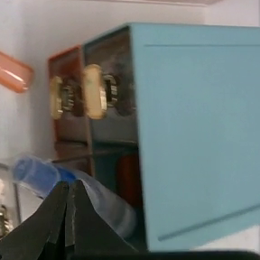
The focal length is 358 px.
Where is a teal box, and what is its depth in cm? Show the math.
Location: (225, 124)
Endpoints: (229, 27), (240, 230)
Size in pixels = √((240 - 229)² + (230 - 27)²) = 203 px
True size ≈ 15.9 cm
Distance from the camera = focal length · true size / size in pixels = 358 · 15.9 / 203 = 28.0 cm
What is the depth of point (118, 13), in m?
0.40
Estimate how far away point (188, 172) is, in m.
0.26
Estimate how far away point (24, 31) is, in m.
0.35
